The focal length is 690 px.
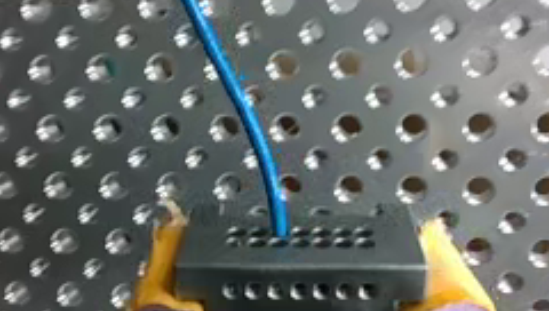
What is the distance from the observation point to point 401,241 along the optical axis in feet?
0.384

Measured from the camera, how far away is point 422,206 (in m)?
0.219

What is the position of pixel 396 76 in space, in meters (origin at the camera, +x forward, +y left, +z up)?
(0.211, -0.038, 0.024)

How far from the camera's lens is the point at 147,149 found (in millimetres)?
231

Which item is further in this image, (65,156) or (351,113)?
(65,156)

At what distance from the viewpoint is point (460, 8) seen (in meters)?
0.204

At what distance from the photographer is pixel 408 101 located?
0.696ft

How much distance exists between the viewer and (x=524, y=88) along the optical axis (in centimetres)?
20.6

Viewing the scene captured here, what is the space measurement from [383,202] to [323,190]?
0.77 inches

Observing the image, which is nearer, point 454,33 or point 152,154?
point 454,33

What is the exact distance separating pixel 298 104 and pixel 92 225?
84mm

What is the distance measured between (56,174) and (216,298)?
14.1 cm

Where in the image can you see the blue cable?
(213, 56)

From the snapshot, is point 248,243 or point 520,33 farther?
point 520,33

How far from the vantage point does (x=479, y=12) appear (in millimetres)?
203

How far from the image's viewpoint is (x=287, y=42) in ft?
0.705

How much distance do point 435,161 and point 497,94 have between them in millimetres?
28

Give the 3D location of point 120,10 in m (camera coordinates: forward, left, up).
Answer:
(0.222, 0.049, 0.047)

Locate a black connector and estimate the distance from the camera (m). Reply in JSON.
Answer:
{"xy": [305, 280], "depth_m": 0.112}
